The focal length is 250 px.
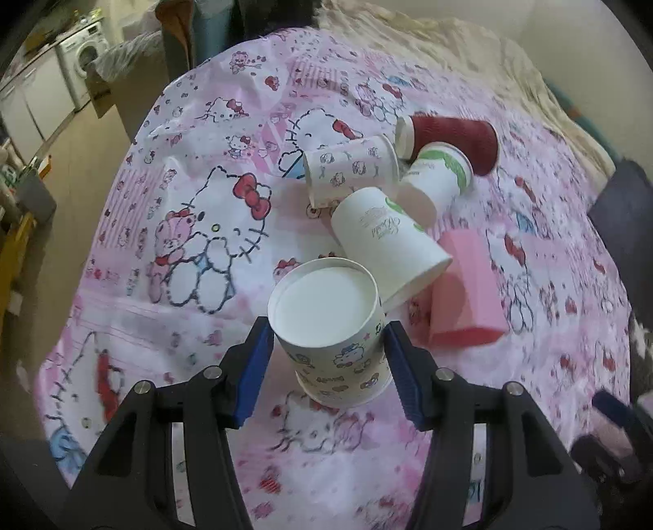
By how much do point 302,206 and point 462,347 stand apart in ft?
0.66

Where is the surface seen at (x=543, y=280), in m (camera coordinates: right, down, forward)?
(0.303, 0.027, 0.256)

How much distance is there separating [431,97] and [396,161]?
36.7 cm

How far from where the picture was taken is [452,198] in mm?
220

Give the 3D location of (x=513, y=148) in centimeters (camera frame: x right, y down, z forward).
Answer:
(39.7, -24.2, 38.9)

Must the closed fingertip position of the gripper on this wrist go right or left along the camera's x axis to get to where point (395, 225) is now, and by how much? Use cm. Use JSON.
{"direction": "right", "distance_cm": 4.6}

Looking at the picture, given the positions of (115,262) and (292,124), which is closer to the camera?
(115,262)

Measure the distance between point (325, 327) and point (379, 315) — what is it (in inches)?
1.02

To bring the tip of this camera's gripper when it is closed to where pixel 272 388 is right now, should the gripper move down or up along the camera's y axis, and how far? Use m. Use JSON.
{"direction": "down", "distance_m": 0.053}

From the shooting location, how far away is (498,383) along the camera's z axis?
0.18 m

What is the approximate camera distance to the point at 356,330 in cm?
9.2

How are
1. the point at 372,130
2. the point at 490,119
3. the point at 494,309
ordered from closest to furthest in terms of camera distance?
1. the point at 494,309
2. the point at 372,130
3. the point at 490,119

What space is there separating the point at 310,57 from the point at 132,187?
15.62 inches

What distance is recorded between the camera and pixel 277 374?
16.1cm

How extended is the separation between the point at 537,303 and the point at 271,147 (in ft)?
1.23

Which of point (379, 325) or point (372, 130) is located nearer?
point (379, 325)

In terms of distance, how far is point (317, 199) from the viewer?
205 millimetres

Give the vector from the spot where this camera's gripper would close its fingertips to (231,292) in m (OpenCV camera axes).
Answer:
(-0.071, -0.012, 0.044)

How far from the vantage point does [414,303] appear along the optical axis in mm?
209

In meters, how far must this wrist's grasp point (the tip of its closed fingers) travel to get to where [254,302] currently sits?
0.07

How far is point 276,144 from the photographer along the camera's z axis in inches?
9.89

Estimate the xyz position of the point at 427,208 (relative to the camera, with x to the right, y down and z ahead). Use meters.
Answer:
(0.090, -0.049, 0.212)

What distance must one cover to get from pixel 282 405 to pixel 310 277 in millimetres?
100

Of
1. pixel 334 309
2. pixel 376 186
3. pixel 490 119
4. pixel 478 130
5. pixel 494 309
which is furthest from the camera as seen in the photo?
pixel 490 119

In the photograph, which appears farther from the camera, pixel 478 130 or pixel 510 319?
pixel 478 130

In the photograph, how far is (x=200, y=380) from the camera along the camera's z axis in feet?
0.22

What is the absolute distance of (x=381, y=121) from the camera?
333mm
